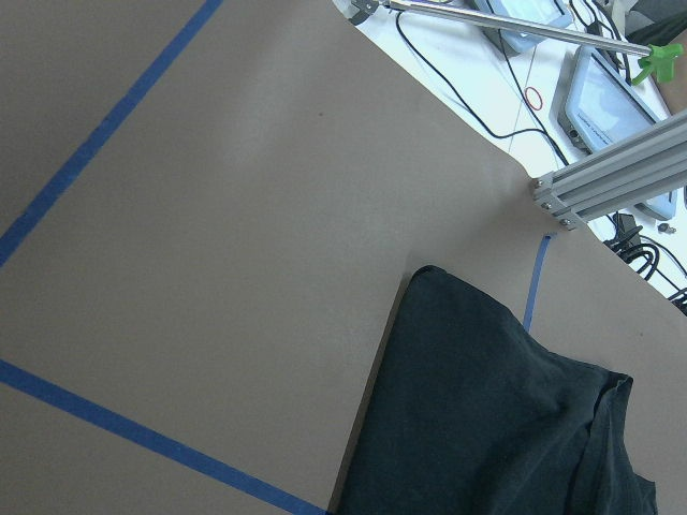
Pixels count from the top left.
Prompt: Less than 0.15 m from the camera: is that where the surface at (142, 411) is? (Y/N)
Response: N.

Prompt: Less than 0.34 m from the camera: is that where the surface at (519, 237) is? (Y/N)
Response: N.

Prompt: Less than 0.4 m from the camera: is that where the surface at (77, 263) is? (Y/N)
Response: Y.

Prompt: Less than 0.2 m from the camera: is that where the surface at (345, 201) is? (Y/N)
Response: N.

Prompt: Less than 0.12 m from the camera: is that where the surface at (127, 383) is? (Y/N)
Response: N.

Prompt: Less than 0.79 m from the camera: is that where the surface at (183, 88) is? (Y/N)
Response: Y.

